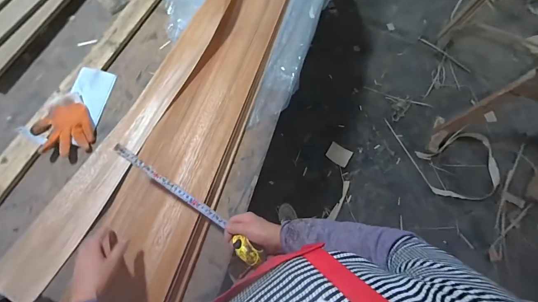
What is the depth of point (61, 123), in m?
0.680
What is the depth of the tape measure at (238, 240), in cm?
56.1
